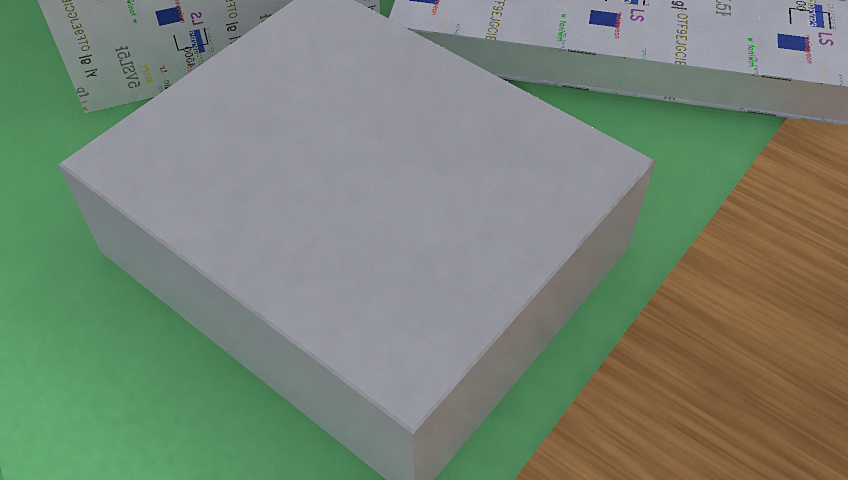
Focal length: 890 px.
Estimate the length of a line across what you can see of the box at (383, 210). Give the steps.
Physical size ≈ 15.5 cm
Edge pixels: (200, 65), (548, 342)
Apparent size = √((548 − 200)² + (342 − 65)²) = 445 px
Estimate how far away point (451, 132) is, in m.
0.294
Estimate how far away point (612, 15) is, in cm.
37.2
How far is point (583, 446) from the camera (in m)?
0.276
